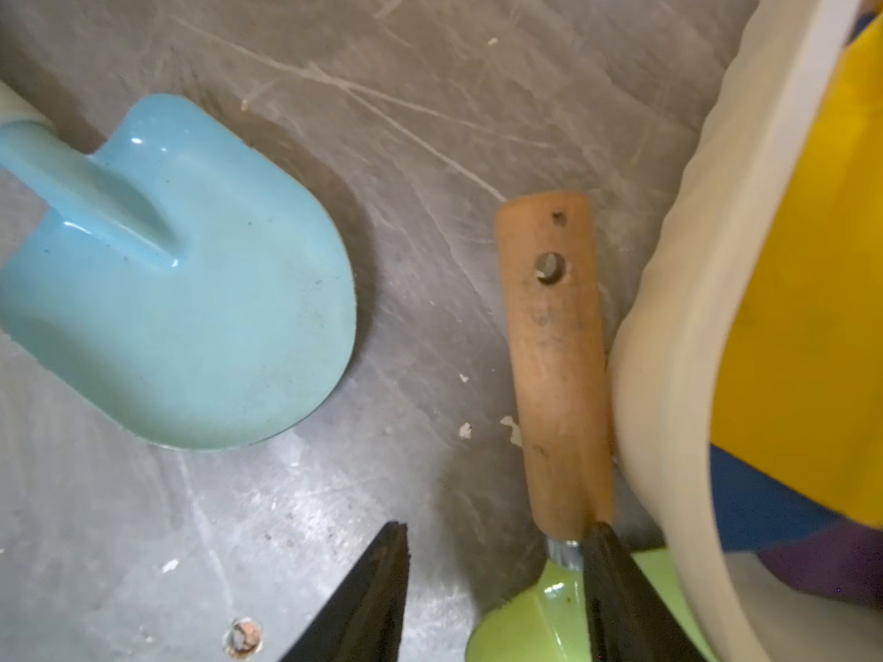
> If you removed whichever of the blue shovel at 178,310 or the green shovel at 559,364 is further right in the image, which would remain?
The blue shovel
> Cutting the photo along a vertical line between the blue shovel at 178,310 and the green shovel at 559,364, which half, right or left, would the blue shovel at 178,310 end up in?
Left
